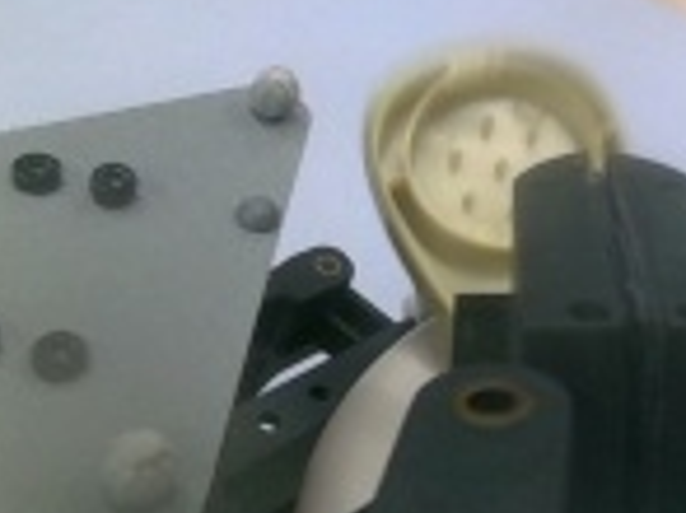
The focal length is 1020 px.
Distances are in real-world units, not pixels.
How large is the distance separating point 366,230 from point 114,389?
235 millimetres

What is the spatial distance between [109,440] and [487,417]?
0.030 m

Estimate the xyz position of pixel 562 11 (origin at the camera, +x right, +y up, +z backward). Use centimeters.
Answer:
(8.8, 9.8, -39.3)

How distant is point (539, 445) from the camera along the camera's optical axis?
0.064 m

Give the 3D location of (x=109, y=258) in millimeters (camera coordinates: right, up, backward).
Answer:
(-20, 0, -96)

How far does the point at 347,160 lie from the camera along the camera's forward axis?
0.344m

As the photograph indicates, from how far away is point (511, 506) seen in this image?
0.059m

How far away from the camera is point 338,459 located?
0.356 feet

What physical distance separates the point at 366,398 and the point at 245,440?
0.146 ft

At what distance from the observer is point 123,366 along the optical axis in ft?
0.288

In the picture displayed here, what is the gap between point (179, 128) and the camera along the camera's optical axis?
112mm

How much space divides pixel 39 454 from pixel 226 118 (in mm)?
47

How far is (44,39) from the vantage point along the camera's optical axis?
0.418m

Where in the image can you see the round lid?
(464, 151)

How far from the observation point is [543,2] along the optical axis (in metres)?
0.398
